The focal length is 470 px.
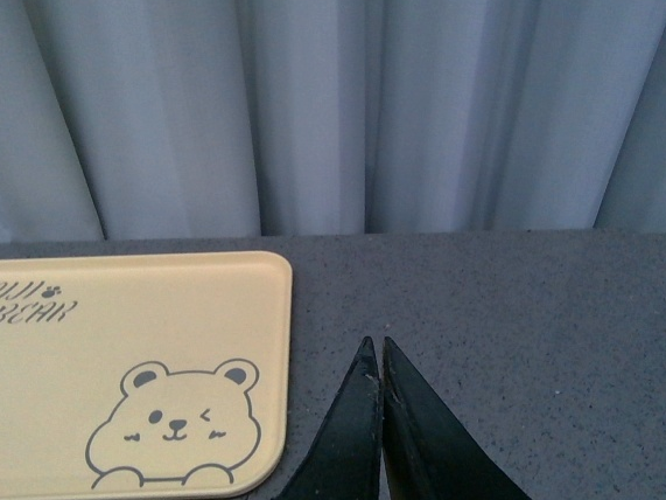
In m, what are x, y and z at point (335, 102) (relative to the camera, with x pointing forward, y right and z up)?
(0.409, 0.002, 0.130)

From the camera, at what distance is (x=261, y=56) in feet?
1.341

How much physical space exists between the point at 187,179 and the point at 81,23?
0.151 m

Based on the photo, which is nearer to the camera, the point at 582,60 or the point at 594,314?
the point at 594,314

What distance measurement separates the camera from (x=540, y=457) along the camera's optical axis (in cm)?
27.9

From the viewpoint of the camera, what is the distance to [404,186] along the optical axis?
49.1 centimetres

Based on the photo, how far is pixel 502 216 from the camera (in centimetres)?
51.4

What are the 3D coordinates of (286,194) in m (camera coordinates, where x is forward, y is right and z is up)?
(0.484, -0.049, 0.058)

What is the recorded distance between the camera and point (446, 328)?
14.58 inches

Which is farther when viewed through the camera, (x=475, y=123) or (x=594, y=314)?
(x=475, y=123)

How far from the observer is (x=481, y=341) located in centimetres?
35.9

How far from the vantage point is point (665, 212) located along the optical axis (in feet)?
1.612

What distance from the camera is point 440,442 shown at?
2.76 inches

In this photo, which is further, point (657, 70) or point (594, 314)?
point (657, 70)

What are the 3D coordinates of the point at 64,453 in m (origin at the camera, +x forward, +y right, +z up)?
(0.283, -0.165, -0.125)

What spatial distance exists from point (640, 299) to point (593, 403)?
5.46 inches

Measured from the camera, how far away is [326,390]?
1.057 feet

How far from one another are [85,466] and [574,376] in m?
0.326

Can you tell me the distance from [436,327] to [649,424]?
0.488ft

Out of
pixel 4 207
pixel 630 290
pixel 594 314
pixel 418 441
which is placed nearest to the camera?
pixel 418 441

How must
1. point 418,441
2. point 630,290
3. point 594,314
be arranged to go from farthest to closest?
point 630,290 → point 594,314 → point 418,441

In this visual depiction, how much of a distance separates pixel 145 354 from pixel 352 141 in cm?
25.7
